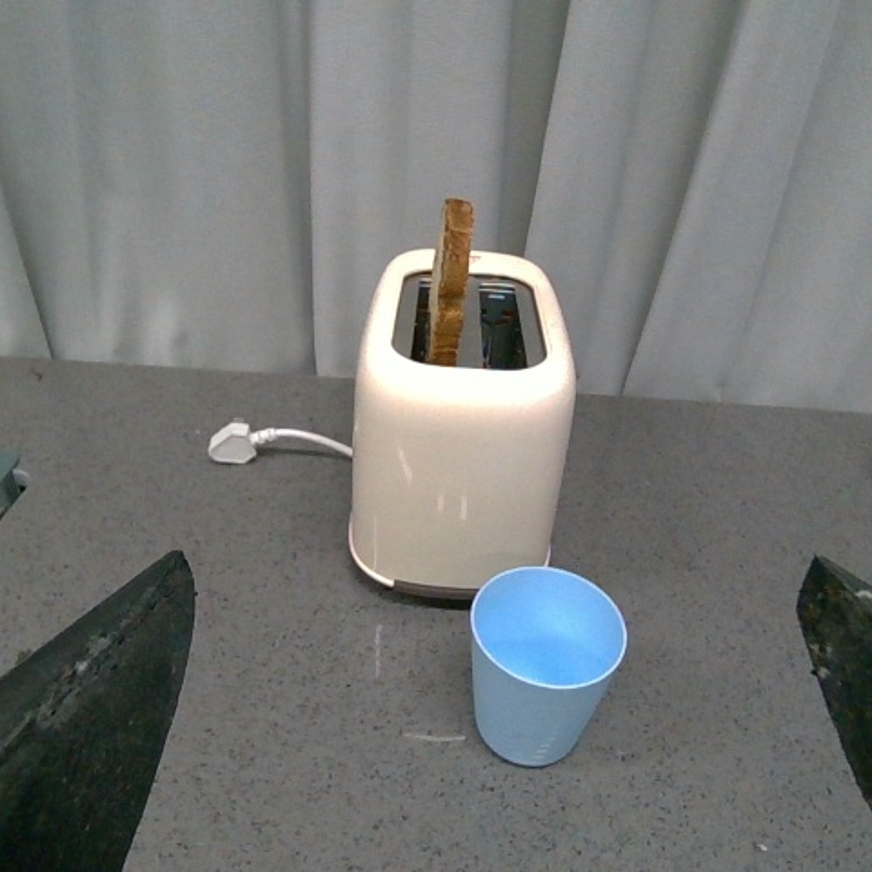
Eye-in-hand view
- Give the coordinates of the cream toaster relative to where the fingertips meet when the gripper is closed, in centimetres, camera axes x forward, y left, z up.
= (30.1, -1.1, 2.3)
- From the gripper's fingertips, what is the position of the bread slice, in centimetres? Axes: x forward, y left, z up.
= (28.6, -0.5, 10.7)
